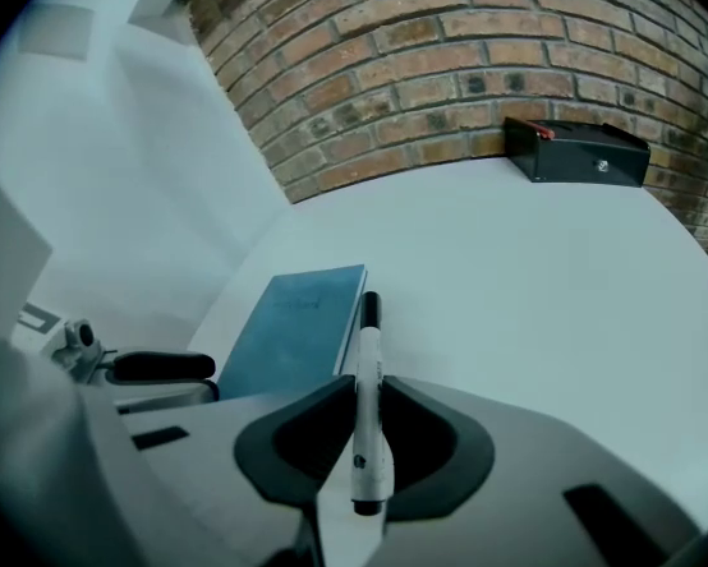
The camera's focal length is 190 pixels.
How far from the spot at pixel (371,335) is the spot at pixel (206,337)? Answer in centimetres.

approximately 29.0 centimetres

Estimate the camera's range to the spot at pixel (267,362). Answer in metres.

approximately 0.175 metres

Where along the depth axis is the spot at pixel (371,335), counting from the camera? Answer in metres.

approximately 0.133 metres

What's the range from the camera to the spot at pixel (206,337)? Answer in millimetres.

approximately 269 millimetres

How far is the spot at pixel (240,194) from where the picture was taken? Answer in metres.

approximately 0.405 metres

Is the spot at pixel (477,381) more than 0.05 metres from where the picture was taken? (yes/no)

yes

